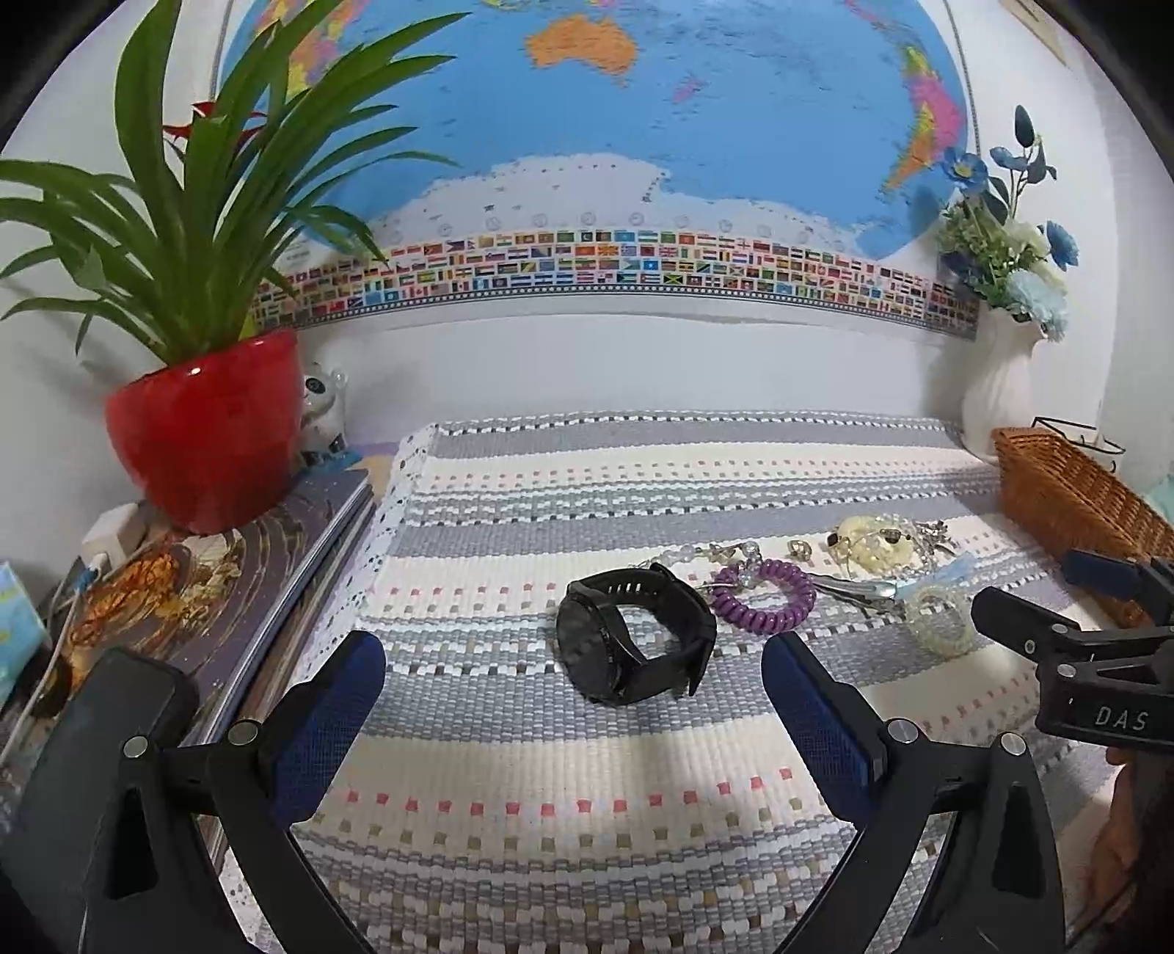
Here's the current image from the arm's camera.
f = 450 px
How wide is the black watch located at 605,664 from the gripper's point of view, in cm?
6.7 cm

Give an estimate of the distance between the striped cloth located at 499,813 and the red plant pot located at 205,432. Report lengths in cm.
24.7 cm

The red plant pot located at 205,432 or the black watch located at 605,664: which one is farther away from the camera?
The red plant pot

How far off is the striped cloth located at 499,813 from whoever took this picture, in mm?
132 mm

